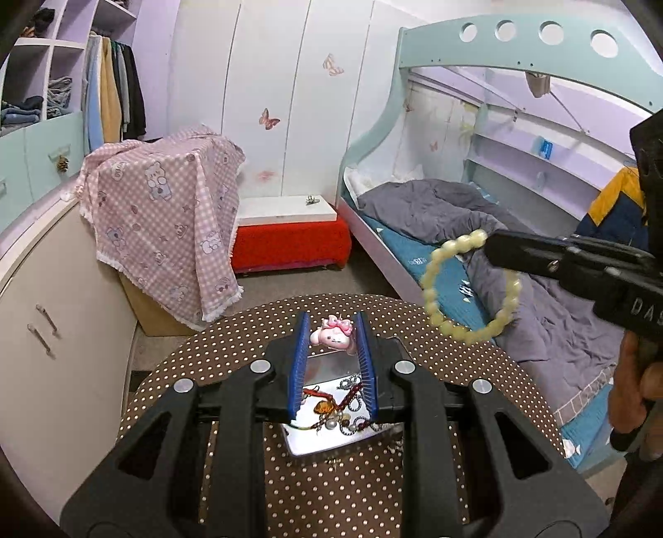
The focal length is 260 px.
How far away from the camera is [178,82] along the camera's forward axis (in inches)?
37.87

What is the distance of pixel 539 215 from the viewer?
131.0 centimetres

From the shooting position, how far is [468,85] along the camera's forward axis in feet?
4.73

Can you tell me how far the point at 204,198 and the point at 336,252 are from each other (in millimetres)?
934

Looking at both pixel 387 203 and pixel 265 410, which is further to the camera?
pixel 387 203

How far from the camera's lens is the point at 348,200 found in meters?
1.56

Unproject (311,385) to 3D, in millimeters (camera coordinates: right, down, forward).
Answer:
(-25, 147, 264)

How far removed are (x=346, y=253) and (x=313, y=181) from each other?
515 millimetres

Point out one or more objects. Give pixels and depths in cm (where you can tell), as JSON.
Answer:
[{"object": "cabinet", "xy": [49, 331]}, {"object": "polka-dot table", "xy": [232, 347], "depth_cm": 29.5}, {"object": "red bench", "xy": [289, 240], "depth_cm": 138.6}, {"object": "shiny tray", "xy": [319, 443], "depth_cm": 20.8}, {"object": "bed", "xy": [542, 317]}, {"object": "pink cartoon hair clip", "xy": [335, 335], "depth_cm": 11.7}]

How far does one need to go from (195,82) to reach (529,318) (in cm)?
182.1

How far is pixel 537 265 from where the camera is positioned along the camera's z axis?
0.09 metres

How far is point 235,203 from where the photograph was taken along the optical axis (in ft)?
4.03

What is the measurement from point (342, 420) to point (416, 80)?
6.084ft

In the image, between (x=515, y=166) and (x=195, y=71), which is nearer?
(x=195, y=71)

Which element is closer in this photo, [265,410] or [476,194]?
[265,410]

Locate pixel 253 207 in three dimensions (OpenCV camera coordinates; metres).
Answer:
(-0.457, -0.283, 1.405)

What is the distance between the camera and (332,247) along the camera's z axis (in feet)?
4.95

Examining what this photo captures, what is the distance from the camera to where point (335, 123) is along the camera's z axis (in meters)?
1.44
